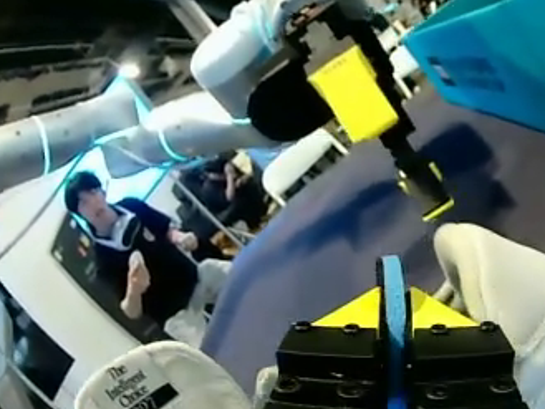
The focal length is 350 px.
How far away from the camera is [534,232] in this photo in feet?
0.639

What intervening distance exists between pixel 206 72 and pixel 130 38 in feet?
21.773

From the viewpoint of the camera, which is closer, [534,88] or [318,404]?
[318,404]

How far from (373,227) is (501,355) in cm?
36.7

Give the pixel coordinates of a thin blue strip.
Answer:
[396, 327]

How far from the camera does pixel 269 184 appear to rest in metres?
1.851

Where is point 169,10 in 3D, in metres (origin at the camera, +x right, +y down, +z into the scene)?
(-2.196, -3.376, 5.643)

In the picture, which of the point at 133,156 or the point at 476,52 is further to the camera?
the point at 133,156

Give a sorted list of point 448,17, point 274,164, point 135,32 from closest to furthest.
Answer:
point 448,17
point 274,164
point 135,32

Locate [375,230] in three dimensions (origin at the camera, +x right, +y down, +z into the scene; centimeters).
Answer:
(12.3, 3.3, 41.0)

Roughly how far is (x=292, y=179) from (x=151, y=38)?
582.3 cm

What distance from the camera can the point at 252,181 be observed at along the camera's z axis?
4030mm

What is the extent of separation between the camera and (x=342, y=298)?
361 millimetres

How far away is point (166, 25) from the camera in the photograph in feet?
19.650

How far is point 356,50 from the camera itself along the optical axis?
13.9 centimetres

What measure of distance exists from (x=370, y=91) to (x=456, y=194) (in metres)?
0.235

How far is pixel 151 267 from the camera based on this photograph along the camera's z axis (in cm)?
175.7

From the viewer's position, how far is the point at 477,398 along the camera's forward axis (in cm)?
5.7
